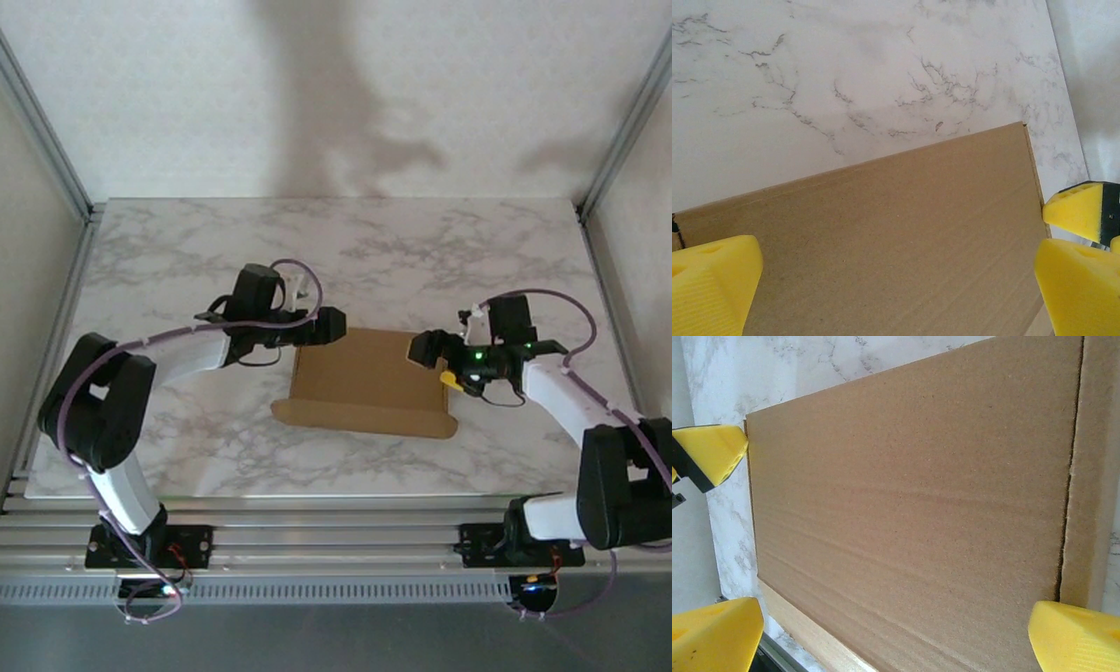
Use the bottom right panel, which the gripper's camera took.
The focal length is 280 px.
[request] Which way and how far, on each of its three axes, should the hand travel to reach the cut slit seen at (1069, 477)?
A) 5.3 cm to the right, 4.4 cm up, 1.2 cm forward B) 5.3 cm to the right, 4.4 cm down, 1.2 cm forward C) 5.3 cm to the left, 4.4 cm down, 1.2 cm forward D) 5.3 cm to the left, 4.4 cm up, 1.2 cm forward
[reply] A) 5.3 cm to the right, 4.4 cm up, 1.2 cm forward
